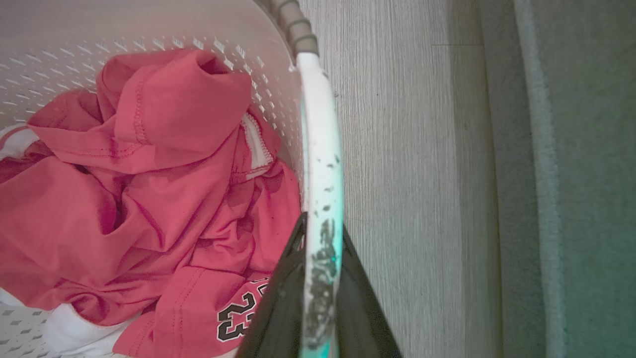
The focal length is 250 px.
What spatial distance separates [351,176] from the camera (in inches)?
9.73

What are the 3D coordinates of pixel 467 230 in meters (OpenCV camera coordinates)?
(0.145, 0.051, 0.236)

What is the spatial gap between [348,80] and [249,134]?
5.07 inches

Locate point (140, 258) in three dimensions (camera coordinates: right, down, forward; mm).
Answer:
(-135, 62, 187)

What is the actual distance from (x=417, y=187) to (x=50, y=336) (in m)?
0.327

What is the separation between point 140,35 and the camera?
0.154m

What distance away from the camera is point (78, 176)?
7.25 inches

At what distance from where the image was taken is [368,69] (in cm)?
25.7

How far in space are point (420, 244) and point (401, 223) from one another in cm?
2.6

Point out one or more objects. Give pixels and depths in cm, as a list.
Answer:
- red shirt (124, 199): 18.4 cm

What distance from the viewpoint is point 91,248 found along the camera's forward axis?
0.574 feet

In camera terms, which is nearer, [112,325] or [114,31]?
[114,31]

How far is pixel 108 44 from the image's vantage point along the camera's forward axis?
159 millimetres

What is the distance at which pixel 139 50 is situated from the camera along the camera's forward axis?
165 millimetres

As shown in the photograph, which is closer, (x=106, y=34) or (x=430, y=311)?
(x=106, y=34)

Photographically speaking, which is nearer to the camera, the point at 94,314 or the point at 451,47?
the point at 94,314

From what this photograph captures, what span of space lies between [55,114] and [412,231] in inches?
12.78

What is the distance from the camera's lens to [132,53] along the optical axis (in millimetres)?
168
